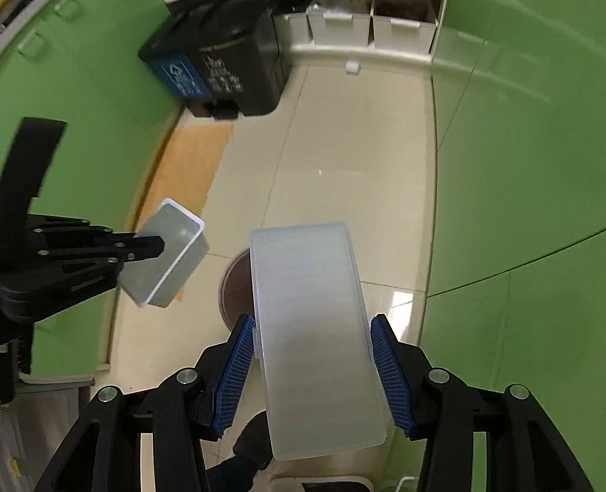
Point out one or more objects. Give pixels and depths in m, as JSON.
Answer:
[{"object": "frosted lid", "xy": [310, 332], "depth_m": 0.116}]

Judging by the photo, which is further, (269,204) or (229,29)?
(269,204)

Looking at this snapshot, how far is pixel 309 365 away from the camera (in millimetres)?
110

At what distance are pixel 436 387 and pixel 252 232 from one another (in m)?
0.106

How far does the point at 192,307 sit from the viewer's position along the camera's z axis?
75.8 cm

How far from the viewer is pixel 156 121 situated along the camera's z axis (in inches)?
33.25

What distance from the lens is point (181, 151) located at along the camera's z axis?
0.913 metres

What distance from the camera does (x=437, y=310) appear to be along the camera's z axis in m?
0.533

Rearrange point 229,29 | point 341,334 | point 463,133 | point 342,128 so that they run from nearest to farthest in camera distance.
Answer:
point 341,334 → point 463,133 → point 229,29 → point 342,128

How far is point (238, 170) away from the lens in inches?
33.34

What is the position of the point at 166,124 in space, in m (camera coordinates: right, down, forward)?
(-0.516, -0.458, 0.901)

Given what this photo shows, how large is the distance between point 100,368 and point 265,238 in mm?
985

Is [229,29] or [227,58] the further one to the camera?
[227,58]

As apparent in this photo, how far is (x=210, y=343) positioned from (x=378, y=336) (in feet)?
2.368

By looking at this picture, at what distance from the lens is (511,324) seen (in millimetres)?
230

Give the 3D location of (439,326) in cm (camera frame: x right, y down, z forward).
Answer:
(27.0, 15.8, 49.6)

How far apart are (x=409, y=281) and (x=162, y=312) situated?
72.1 cm

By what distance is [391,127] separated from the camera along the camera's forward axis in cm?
80.2
